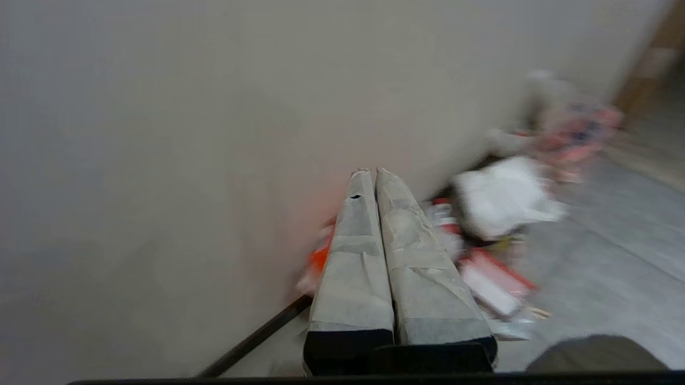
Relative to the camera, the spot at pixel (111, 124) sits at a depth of 349 millimeters.
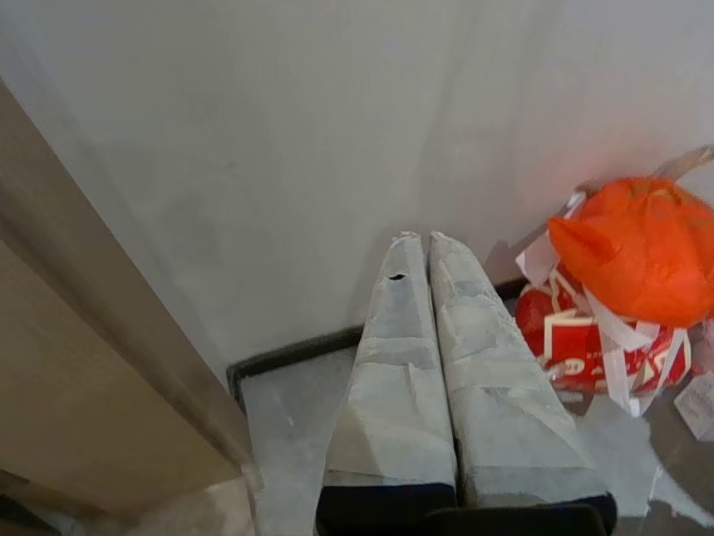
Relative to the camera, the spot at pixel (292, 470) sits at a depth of 785 millimeters.
